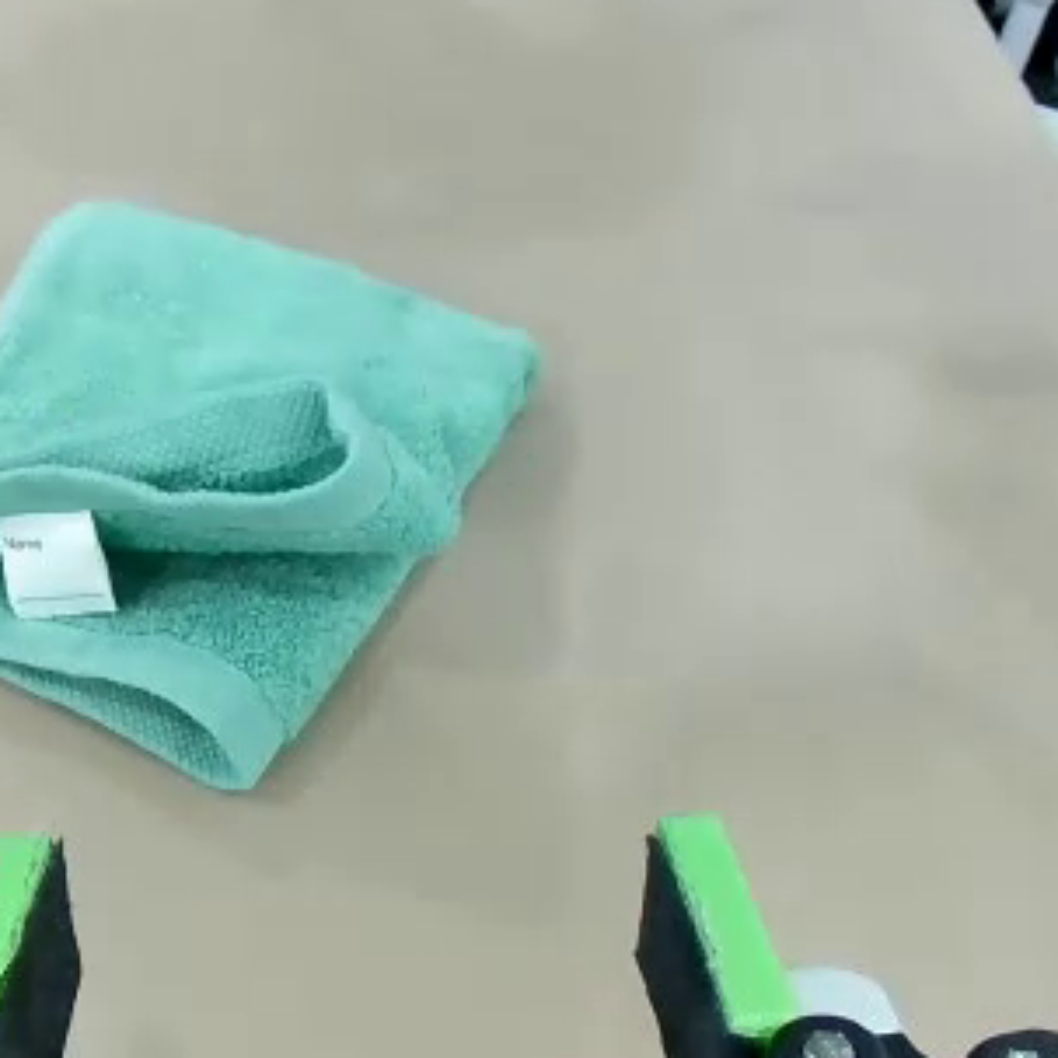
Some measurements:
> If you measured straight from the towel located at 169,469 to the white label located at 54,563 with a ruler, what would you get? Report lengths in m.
0.047m
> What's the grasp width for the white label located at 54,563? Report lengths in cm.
2.8cm
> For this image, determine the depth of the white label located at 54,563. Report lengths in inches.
13.6in
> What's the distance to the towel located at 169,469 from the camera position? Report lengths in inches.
14.6in
